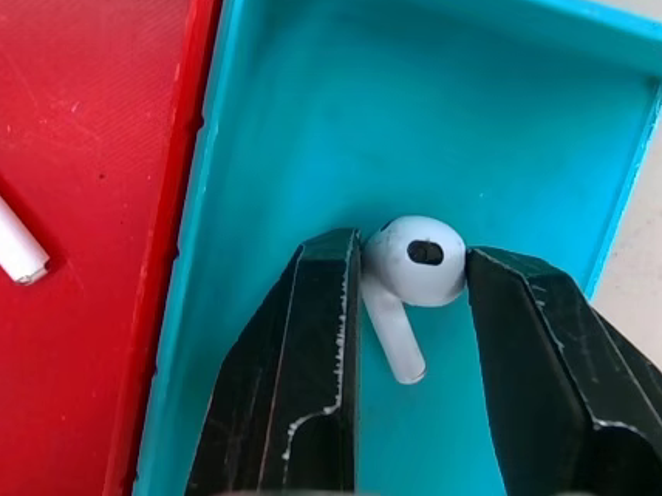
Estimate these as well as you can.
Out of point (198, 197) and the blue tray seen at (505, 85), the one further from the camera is the blue tray seen at (505, 85).
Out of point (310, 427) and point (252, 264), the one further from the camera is point (252, 264).
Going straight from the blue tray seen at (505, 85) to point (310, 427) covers 2.6 inches.
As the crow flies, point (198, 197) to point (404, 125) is 1.6 inches.
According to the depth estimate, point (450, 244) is 3.7 inches from the camera.
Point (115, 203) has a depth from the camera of 3.9 inches.
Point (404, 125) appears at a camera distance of 3.9 inches.
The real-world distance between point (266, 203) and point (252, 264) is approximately 0.4 inches.
